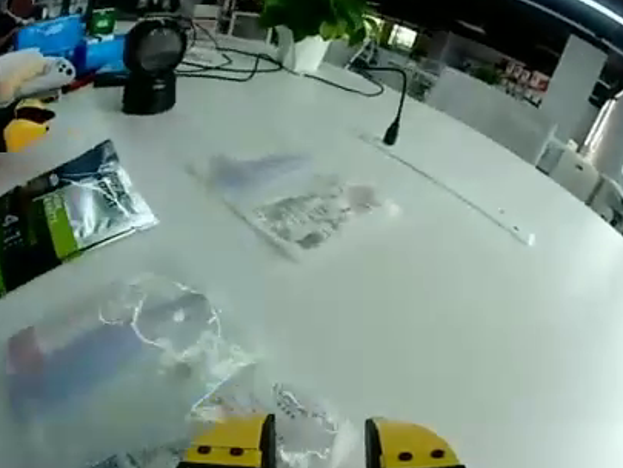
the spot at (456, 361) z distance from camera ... 7 inches
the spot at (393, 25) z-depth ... 169 inches
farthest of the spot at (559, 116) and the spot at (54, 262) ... the spot at (559, 116)
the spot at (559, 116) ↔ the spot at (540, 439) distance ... 206 inches
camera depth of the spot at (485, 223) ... 14 inches
